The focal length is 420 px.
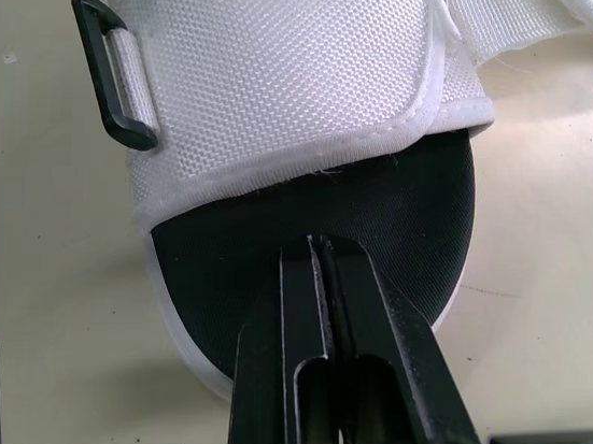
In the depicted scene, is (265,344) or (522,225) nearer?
(265,344)

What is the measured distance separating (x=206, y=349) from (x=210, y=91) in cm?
5.9

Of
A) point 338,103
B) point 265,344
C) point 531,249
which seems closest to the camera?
point 265,344

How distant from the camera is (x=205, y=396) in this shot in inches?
4.15

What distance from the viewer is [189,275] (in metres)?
0.102

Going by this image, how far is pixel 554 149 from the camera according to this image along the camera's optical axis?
0.138 meters

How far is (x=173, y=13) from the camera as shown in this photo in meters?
0.096

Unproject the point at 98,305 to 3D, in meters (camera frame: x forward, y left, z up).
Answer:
(0.110, 0.054, -0.023)

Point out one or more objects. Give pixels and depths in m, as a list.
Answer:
- black sole [409, 209]: 0.107 m

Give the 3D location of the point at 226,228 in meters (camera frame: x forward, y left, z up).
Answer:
(0.104, 0.018, -0.002)

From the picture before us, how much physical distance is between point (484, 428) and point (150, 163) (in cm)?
10.3

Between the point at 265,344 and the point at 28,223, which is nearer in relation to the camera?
the point at 265,344

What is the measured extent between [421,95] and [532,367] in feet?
0.253

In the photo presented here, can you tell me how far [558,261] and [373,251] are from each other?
61 mm

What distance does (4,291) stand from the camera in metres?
0.110

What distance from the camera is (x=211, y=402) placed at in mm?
105

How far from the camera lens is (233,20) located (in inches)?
3.62

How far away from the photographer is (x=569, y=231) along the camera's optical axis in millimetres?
127
